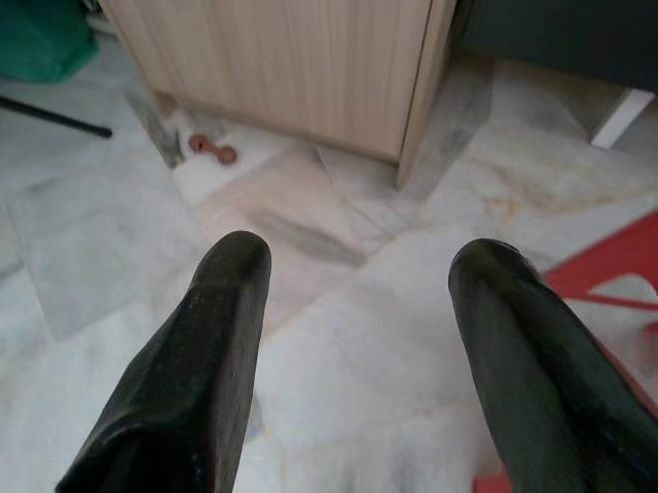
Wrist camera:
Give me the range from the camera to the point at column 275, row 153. 91.7 centimeters
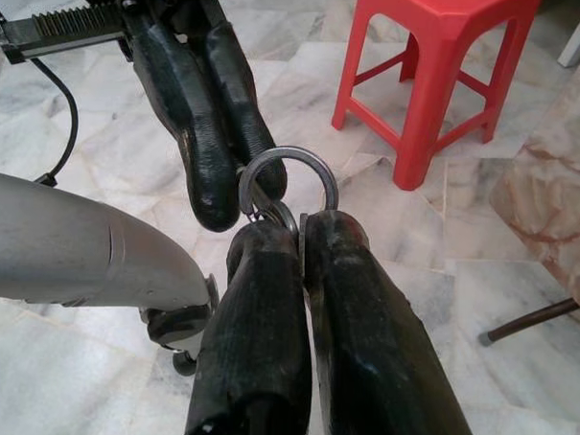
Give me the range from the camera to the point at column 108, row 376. 82.5 centimeters
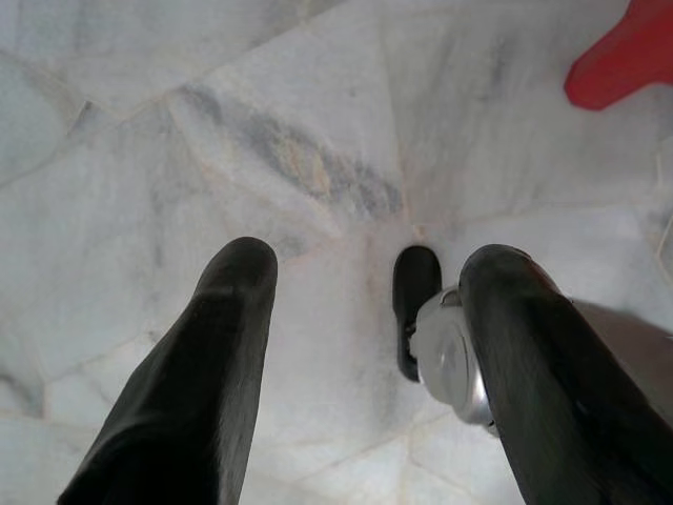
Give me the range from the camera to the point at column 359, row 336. 64.6 centimeters
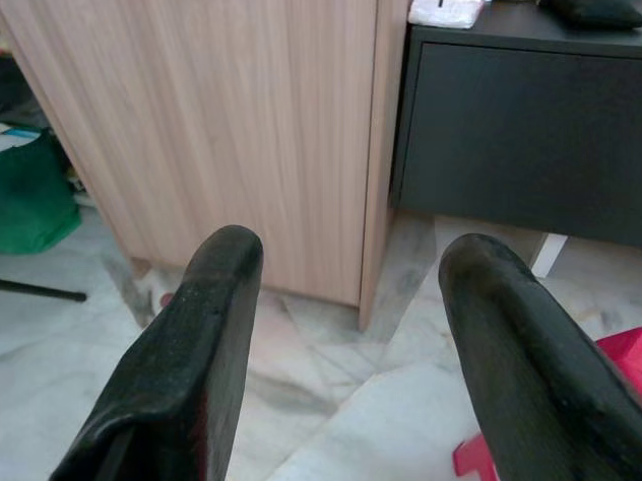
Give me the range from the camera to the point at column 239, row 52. 53.1 centimeters
